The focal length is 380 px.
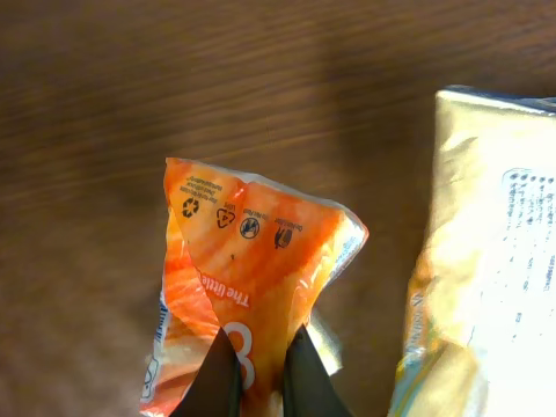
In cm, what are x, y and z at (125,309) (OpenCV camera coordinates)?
(-8.2, 5.4, 19.8)

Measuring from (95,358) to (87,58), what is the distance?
160 mm

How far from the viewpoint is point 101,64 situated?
0.184 metres

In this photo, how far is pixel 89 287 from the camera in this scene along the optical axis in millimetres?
199

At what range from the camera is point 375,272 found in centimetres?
17.8

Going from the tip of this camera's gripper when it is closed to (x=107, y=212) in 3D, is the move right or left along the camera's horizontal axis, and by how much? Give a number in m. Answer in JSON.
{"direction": "left", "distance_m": 0.085}

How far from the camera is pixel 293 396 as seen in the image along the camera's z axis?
62 millimetres

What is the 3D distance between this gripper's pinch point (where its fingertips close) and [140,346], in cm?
13.2

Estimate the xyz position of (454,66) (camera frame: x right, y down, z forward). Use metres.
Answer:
(0.076, -0.061, 0.163)

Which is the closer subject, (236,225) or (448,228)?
(236,225)

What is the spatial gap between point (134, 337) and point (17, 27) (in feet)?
0.568

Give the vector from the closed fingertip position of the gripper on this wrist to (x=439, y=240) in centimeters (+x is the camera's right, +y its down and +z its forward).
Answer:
(6.0, -2.3, 3.8)

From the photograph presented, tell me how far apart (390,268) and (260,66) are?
0.367 ft

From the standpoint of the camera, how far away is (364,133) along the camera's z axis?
0.172 meters

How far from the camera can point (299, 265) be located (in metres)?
0.082

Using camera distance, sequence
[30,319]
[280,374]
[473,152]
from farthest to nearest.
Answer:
1. [30,319]
2. [473,152]
3. [280,374]

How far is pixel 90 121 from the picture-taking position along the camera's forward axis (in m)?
0.188

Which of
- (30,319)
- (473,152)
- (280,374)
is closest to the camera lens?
(280,374)

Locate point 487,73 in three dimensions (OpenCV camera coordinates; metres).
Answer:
(0.089, -0.058, 0.162)

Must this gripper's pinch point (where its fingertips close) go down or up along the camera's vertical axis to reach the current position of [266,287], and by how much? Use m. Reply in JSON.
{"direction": "up", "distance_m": 0.017}

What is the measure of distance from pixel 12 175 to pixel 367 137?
0.614 feet

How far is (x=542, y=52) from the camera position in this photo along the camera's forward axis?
6.23 inches

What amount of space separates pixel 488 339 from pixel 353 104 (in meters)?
0.109

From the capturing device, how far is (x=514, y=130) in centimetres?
12.1

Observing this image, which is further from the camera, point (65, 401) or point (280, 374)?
point (65, 401)

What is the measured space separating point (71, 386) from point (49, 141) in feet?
0.451

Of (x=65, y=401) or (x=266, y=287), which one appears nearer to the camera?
(x=266, y=287)
